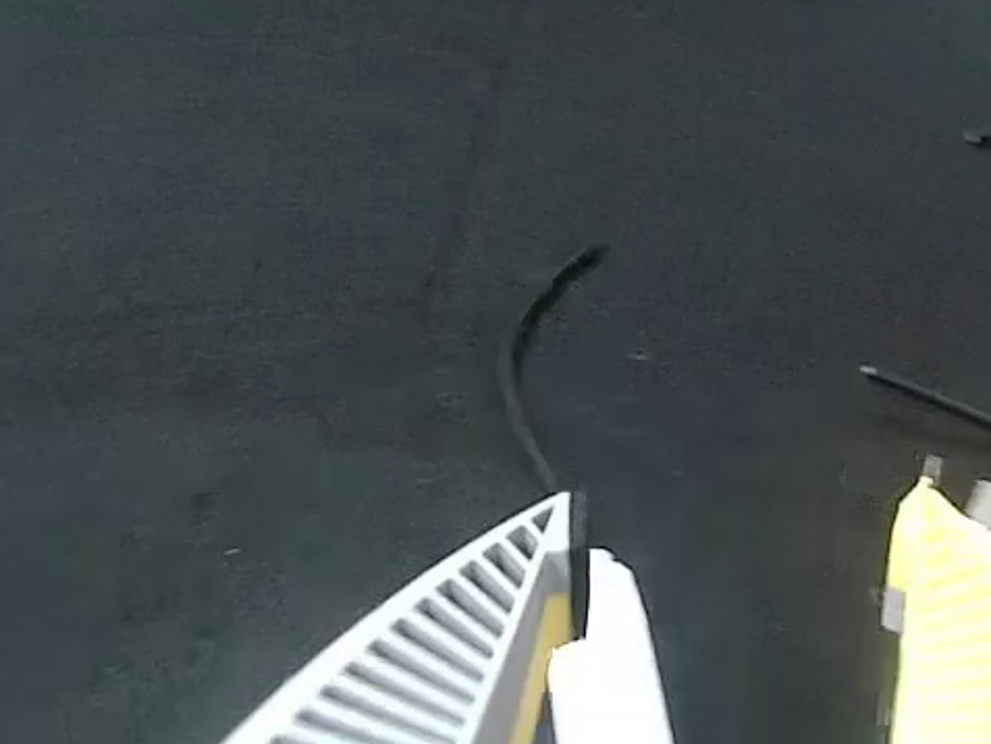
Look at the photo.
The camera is two hundred nineteen millimetres above the table.
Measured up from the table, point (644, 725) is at twenty-six millimetres.
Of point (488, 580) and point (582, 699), point (582, 699) is lower.
